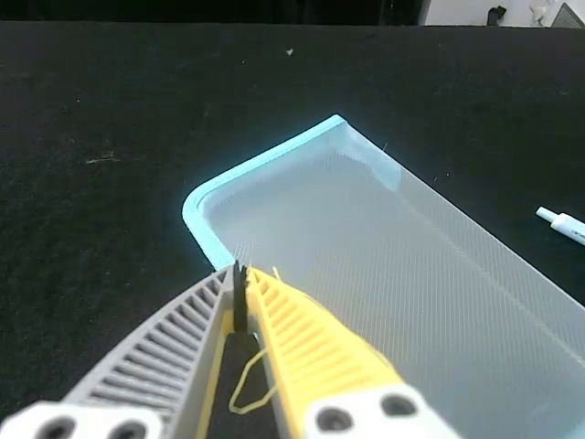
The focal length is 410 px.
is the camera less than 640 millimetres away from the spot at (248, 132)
yes
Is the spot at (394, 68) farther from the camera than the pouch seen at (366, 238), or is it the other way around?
the spot at (394, 68)
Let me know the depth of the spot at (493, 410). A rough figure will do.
172 millimetres
